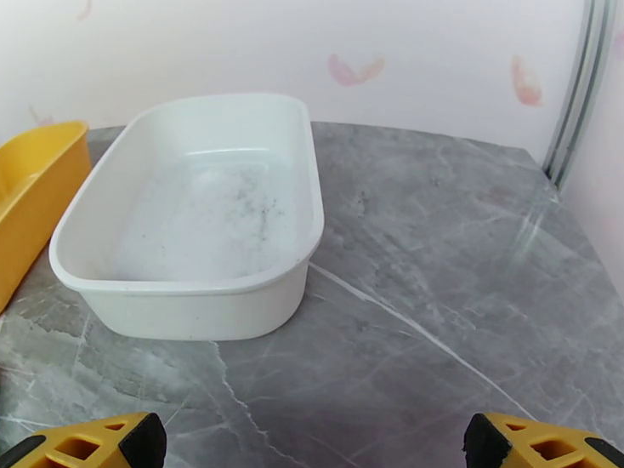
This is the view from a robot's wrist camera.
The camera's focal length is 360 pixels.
### how much to nudge the hand left or right for the white container at pixel [189, 236]
(1) left 0.097 m (2) right 0.097 m
(1) left 0.097 m

### Which direction and how far sideways to align the fingertips with the yellow container at pixel [25, 214]?
(1) left 0.231 m (2) right 0.231 m
(1) left 0.231 m

### How far must the jaws travel forward to reach the level of the white container at pixel [189, 236]?
(1) 0.399 m (2) 0.186 m (3) 0.041 m (4) 0.087 m
(2) 0.186 m

### Estimate the vertical offset, in the gripper's own frame, from the end-effector axis to the yellow container at pixel [25, 214].
(1) down 0.020 m (2) up 0.020 m
(2) up 0.020 m

### Along the gripper's pointing direction, would the yellow container at pixel [25, 214] lie beyond a 0.19 m advance?
(1) No (2) Yes
(1) No

